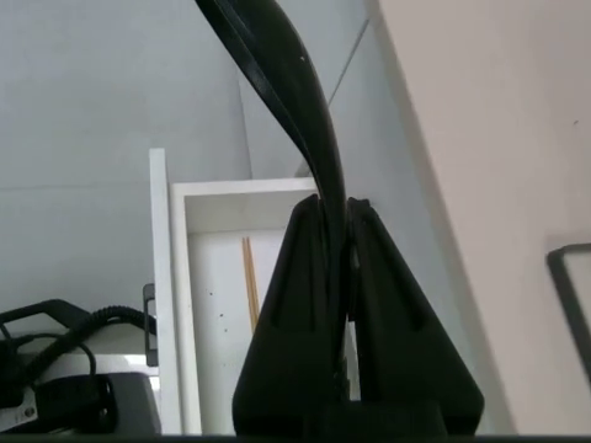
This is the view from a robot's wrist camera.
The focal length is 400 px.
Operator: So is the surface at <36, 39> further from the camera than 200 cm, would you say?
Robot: No.
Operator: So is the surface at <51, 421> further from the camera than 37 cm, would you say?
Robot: Yes.
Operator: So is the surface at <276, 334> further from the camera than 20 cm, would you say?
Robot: No.
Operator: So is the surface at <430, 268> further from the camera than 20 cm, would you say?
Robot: Yes.
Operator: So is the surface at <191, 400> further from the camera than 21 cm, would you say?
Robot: Yes.
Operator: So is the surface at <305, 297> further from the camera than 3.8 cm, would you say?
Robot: Yes.
